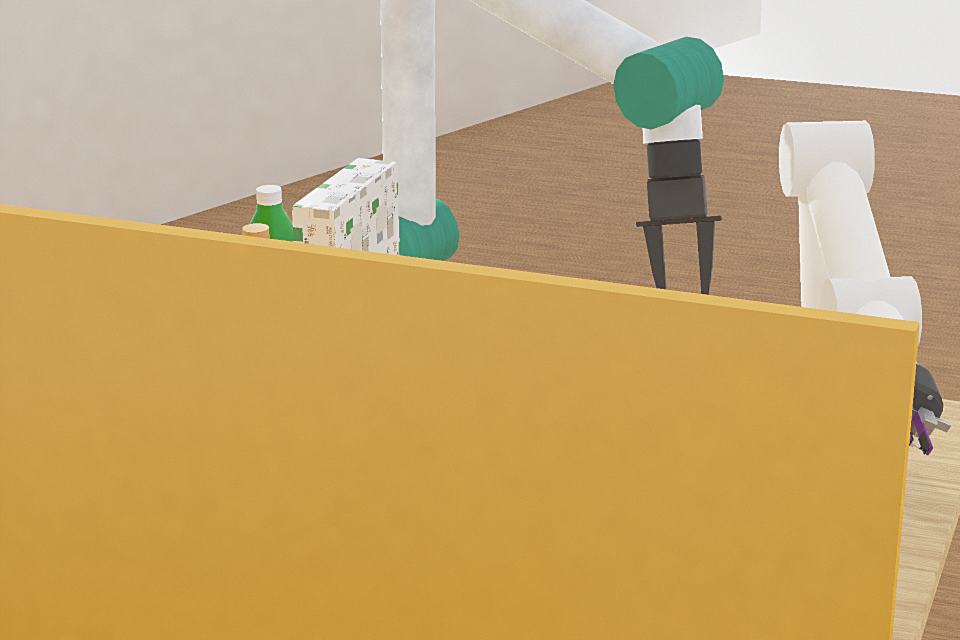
The distance from the camera to point (728,194) is 547 centimeters.
By my estimate, point (261,425) is 172 centimeters from the camera.
The depth of point (396,210) is 230 centimeters.
Measured from the camera, point (445,206) is 252 centimeters away.
The camera is separated from point (600,59) by 223 centimeters.
The distance from the camera to point (654,168) is 222 centimeters.
